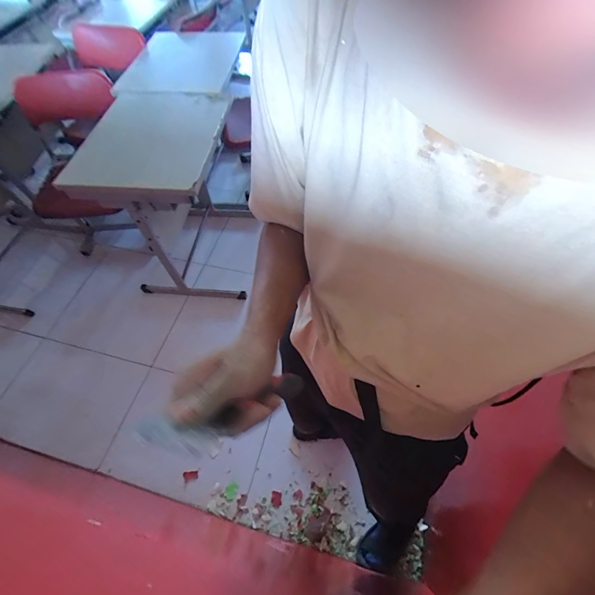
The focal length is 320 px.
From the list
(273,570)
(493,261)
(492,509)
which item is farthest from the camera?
(273,570)

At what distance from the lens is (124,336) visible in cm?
154.8

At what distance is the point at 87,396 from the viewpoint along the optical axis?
58.32 inches

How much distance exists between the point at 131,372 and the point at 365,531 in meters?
1.22

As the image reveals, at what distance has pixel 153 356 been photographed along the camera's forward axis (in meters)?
1.53

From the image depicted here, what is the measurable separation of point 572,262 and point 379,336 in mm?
180

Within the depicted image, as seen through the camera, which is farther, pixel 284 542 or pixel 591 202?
pixel 284 542

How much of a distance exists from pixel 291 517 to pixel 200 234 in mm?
1490

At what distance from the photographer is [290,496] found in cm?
118.8

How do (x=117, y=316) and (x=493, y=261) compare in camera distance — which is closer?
(x=493, y=261)

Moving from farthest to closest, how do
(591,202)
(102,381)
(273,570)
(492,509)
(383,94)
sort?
(102,381) > (273,570) > (492,509) > (383,94) > (591,202)

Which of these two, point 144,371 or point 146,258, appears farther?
point 146,258

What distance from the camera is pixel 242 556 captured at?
1069mm

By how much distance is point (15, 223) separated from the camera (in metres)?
1.77

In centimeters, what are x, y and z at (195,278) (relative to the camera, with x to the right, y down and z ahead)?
(-56.4, -10.4, 175.1)

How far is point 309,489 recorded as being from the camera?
1.20m

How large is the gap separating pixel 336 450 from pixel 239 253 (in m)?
1.19

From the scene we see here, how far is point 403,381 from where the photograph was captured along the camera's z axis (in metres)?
0.36

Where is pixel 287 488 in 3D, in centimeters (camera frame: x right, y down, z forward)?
(-3.8, 72.4, 120.3)

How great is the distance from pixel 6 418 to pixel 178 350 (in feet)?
2.36

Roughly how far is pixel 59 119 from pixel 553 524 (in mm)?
2737

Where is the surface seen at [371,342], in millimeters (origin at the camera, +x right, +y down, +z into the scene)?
(83, 51, 354)

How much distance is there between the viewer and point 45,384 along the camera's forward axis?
1430 millimetres
